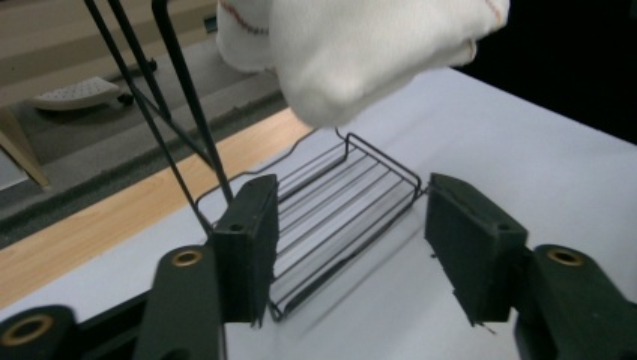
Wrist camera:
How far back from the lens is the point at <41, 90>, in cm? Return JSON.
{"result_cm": 107.5}

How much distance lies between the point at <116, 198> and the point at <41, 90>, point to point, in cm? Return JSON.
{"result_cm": 99.8}

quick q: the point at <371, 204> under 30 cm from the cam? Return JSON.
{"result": false}

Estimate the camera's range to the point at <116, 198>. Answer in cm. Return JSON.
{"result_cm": 40.8}

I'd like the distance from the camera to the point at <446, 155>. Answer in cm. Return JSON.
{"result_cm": 43.5}

